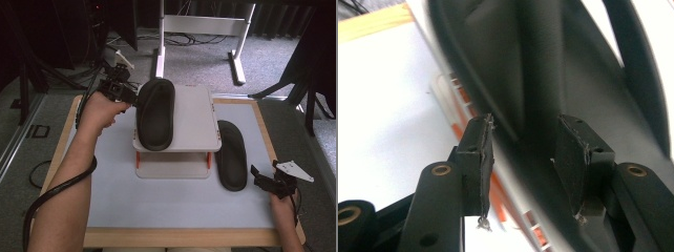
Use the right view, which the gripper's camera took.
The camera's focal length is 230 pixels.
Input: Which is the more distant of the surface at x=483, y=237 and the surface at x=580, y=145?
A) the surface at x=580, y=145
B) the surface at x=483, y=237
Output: B
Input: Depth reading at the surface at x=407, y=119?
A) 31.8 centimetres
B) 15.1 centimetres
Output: A
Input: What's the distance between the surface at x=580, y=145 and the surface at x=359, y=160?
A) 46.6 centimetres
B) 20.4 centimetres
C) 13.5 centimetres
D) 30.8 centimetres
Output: D
